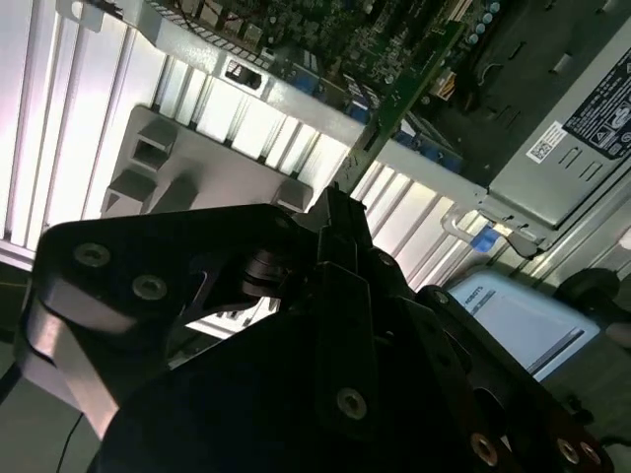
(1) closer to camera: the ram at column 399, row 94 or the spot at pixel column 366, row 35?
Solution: The ram at column 399, row 94
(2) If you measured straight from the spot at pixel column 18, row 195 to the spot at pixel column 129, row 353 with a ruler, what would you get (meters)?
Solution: ~0.492 m
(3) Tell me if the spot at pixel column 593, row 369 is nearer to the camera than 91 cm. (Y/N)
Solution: N
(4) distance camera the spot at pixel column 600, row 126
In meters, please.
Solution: ~0.242 m
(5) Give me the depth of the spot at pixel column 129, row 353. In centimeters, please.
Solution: ~7.1 cm
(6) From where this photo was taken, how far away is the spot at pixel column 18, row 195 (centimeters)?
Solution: ~44.8 cm
